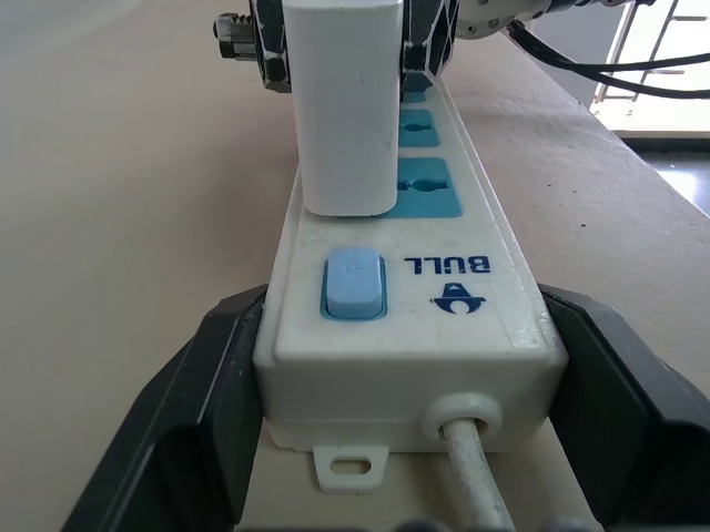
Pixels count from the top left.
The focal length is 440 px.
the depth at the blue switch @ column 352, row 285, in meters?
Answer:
0.084
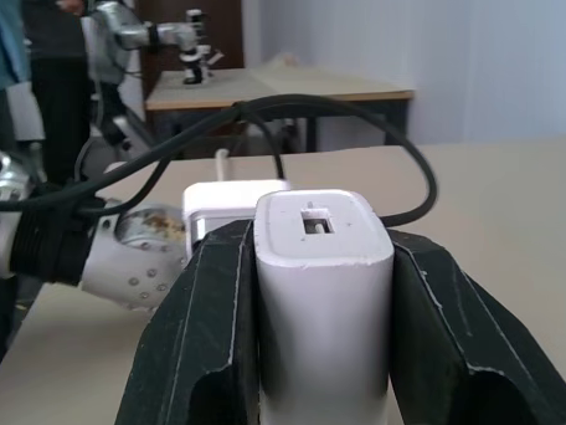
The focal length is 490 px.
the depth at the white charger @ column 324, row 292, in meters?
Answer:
0.073
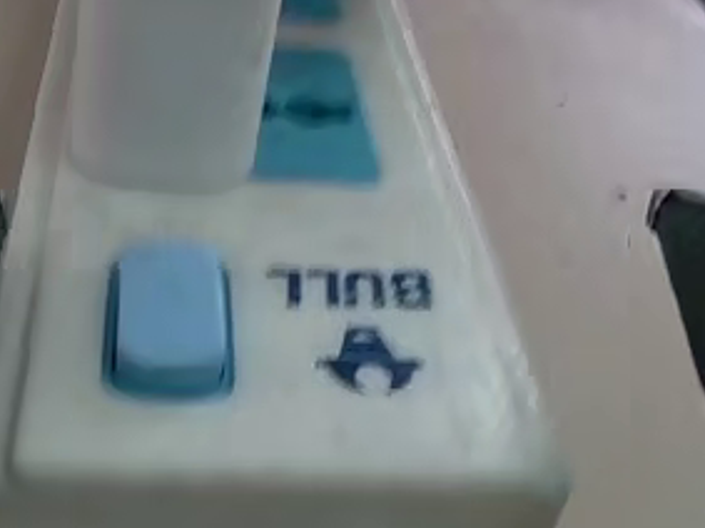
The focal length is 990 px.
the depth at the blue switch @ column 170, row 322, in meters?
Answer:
0.093
